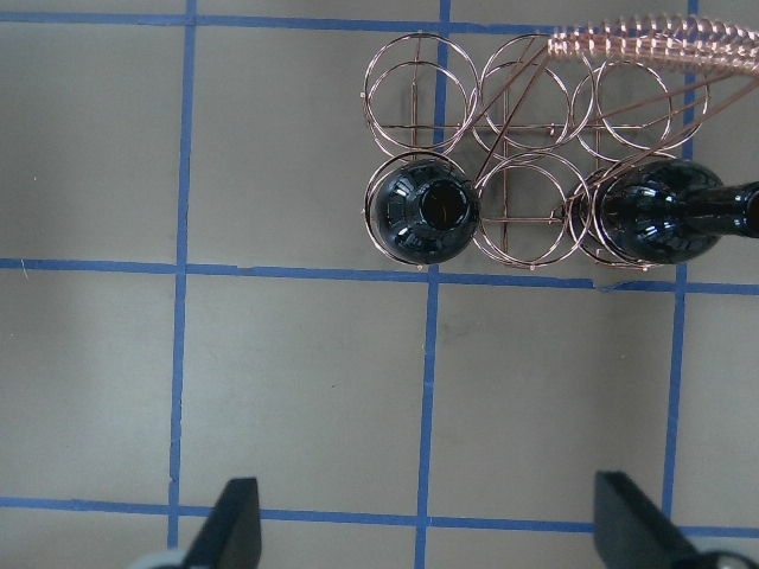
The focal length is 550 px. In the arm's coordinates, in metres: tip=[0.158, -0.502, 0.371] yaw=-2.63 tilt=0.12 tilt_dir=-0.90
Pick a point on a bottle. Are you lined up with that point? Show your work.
Bottle: pixel (665, 212)
Going straight down, the gripper lands at: (404, 353)
Error right in the picture ≈ 0.165 m
Error up in the picture ≈ 0.104 m
Picture right, in the arm's axes = (cos(yaw), sin(yaw)) = (cos(-2.63), sin(-2.63)) = (-0.872, -0.490)
Picture up, in the arm's axes = (-sin(yaw), cos(yaw)) = (0.490, -0.872)
Move = error right × picture right + error up × picture up = 0.165 × (-0.872, -0.490) + 0.104 × (0.490, -0.872) = (-0.093, -0.172) m
New position = tip + move = (0.158, -0.502) + (-0.093, -0.172) = (0.065, -0.674) m
Distance to move = √((-0.093)² + (-0.172)²) = 0.196 m
Lined up (within 0.02 m)? 0.196 ≥ 0.02, so no
